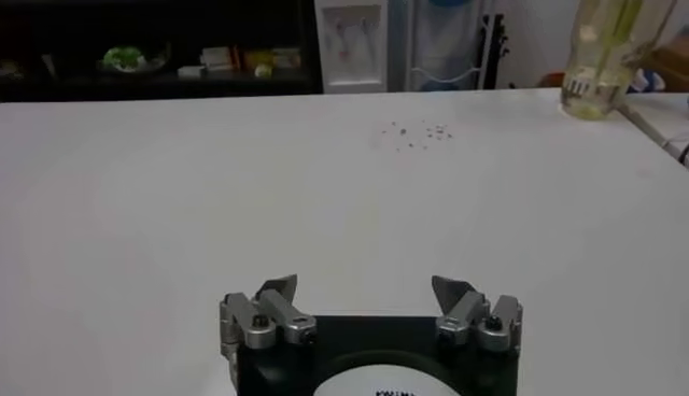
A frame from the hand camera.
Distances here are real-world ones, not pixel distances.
the point at (212,243) to the point at (248,146) dist ... 20.6 cm
estimated depth of the point at (467,189) ... 42.0 cm
Euclidean the point at (89,260)–the point at (394,80) ... 178.2 cm
depth at the point at (142,327) ... 30.0 cm
line length the point at (467,189) to the point at (413,42) ... 162.1 cm
